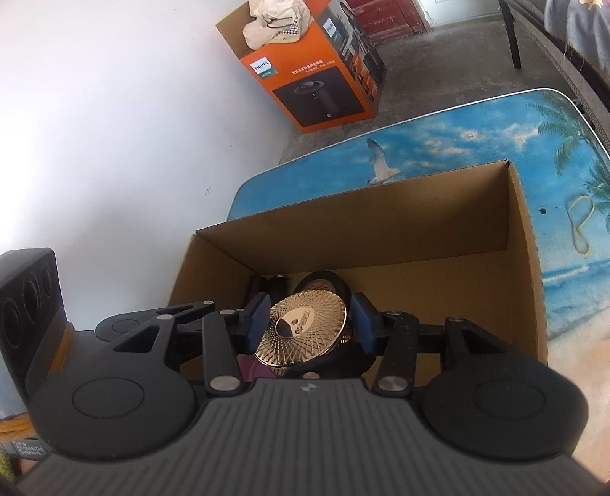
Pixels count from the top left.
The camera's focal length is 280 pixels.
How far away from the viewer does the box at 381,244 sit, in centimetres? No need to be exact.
about 25cm

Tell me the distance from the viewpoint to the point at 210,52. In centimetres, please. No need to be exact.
about 105cm

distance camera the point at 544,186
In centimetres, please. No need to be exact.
about 21cm

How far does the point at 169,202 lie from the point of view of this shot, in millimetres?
about 911mm

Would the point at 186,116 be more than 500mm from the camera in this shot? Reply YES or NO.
YES

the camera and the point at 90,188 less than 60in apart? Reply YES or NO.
YES

